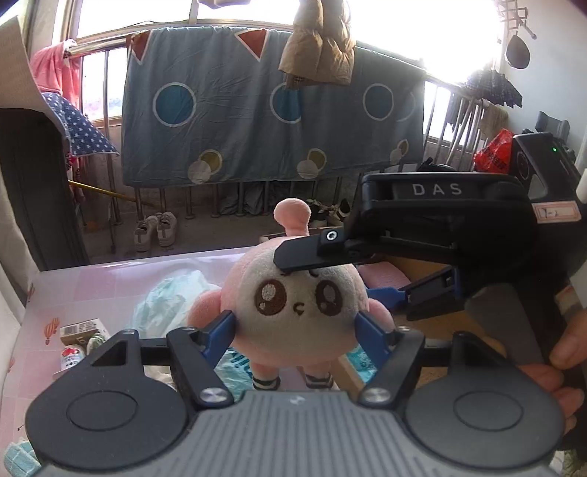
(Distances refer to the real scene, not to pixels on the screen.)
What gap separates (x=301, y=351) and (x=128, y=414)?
9.8 cm

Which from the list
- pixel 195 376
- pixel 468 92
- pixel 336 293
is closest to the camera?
pixel 195 376

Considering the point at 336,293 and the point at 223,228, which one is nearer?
the point at 336,293

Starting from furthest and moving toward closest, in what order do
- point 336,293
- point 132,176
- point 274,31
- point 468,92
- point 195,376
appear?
1. point 468,92
2. point 132,176
3. point 274,31
4. point 336,293
5. point 195,376

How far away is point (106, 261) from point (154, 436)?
1.338 m

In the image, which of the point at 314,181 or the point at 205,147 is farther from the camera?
the point at 314,181

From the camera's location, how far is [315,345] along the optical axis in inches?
5.19

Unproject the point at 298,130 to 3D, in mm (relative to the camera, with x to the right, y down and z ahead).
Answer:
(25, -545, 1316)

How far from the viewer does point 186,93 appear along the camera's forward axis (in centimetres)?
107.1

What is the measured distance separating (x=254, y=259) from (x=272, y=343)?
0.044 meters

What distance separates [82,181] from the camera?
3.847 feet

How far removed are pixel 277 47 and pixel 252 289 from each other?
132.0cm

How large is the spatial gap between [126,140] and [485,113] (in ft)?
7.531

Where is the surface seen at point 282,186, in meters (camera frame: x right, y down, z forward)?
(-0.064, -0.290, 1.522)

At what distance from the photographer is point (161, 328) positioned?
259mm

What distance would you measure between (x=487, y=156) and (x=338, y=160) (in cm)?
85.6

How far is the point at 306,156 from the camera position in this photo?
140.3 centimetres

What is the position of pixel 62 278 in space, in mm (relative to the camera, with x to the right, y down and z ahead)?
(-476, 75, 415)

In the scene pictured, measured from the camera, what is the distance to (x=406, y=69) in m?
1.249

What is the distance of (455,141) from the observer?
5.148 ft

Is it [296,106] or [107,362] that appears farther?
[296,106]

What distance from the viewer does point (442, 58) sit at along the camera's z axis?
4.220 feet

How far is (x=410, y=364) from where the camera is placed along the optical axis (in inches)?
2.82
